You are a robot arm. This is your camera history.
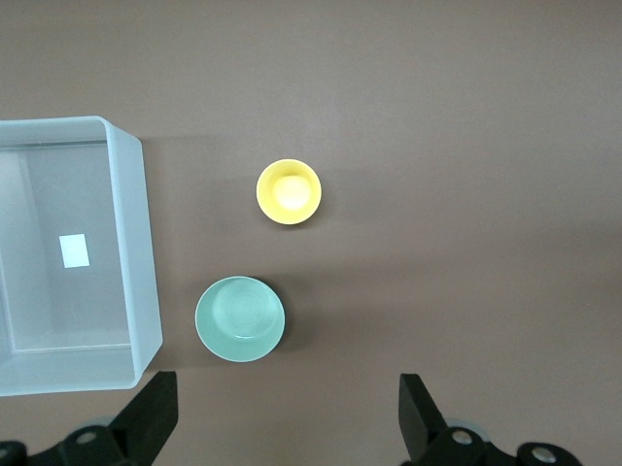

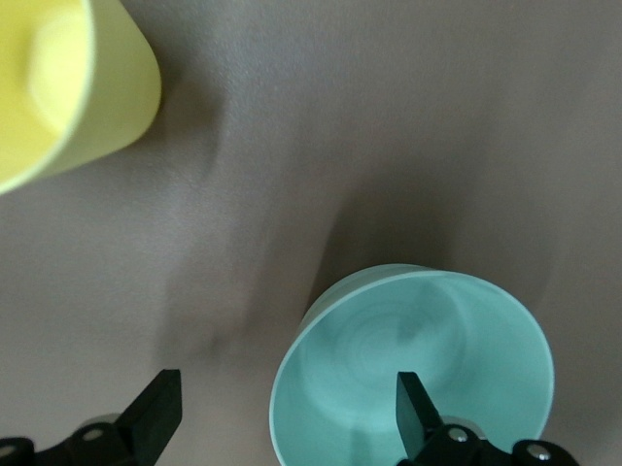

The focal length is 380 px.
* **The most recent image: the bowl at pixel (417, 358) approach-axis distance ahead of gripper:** 3 cm
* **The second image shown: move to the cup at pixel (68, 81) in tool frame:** left 8 cm / up 12 cm / back 1 cm
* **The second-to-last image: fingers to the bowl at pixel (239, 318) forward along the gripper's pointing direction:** 38 cm
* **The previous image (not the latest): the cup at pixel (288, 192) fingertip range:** 38 cm
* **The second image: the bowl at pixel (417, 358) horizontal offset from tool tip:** right 6 cm
